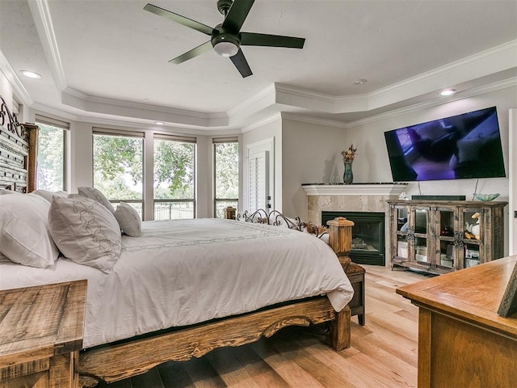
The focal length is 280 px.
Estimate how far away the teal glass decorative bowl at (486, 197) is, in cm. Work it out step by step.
Endpoints: (473, 196), (499, 196)
Actual size ≈ 31.4 cm
Apparent size = 499 − 473 = 26 px
Distance = focal length × actual size ÷ apparent size = 280 × 31.4 ÷ 26 = 338.2 cm
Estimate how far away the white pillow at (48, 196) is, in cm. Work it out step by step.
Endpoints: (32, 192), (68, 194)
Actual size ≈ 26.8 cm
Apparent size = √((68 − 32)² + (194 − 192)²) = 36 px
Distance = focal length × actual size ÷ apparent size = 280 × 26.8 ÷ 36 = 208.4 cm
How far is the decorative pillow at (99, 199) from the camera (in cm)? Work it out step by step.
Endpoints: (77, 188), (114, 210)
Actual size ≈ 34.6 cm
Apparent size = √((114 − 77)² + (210 − 188)²) = 43 px
Distance = focal length × actual size ÷ apparent size = 280 × 34.6 ÷ 43 = 225.3 cm
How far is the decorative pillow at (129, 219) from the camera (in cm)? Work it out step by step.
Endpoints: (121, 202), (137, 237)
Actual size ≈ 28.8 cm
Apparent size = √((137 − 121)² + (237 − 202)²) = 38 px
Distance = focal length × actual size ÷ apparent size = 280 × 28.8 ÷ 38 = 212.2 cm
